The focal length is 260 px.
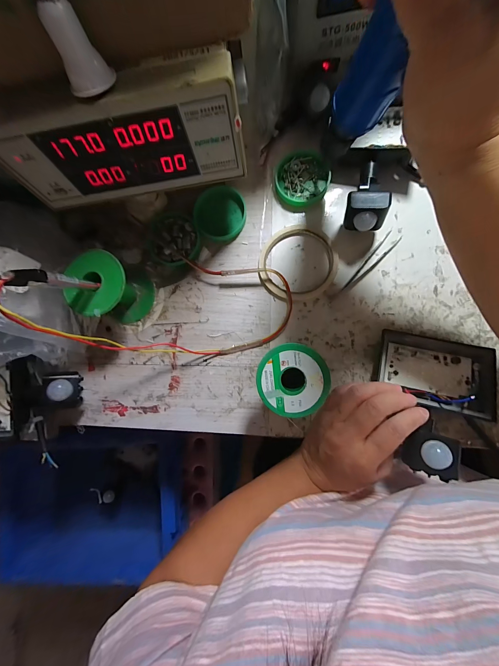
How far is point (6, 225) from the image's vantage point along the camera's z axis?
27.4 cm

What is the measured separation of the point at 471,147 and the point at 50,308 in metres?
0.405

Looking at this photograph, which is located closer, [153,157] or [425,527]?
[425,527]

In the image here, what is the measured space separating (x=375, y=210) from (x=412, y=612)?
317 mm

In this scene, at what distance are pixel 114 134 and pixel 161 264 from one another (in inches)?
5.57

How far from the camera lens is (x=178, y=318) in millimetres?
329

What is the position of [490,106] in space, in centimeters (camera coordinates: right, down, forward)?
(12.9, -12.1, 13.7)

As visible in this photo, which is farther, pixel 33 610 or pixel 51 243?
pixel 33 610

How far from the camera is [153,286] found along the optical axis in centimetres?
32.9

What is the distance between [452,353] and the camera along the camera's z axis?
0.946ft

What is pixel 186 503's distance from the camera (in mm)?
577

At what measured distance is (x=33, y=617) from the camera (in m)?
1.170

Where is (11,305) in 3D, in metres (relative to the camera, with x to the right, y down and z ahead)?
(-0.246, -0.028, 0.266)

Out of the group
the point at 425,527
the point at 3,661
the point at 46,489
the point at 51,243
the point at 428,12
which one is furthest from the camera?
the point at 3,661

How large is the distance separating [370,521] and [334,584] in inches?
2.23

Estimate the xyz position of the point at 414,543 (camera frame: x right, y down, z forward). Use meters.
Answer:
(0.119, 0.151, 0.185)

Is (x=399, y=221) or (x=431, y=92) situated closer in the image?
(x=431, y=92)

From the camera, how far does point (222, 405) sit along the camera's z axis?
0.317 meters

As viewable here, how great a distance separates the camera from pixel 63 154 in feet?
0.722

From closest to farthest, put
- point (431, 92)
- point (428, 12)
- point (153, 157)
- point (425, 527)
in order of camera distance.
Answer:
point (428, 12), point (431, 92), point (425, 527), point (153, 157)

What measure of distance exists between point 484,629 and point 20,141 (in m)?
0.445

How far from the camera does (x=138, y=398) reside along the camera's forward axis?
32.6 cm

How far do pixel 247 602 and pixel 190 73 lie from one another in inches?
14.68
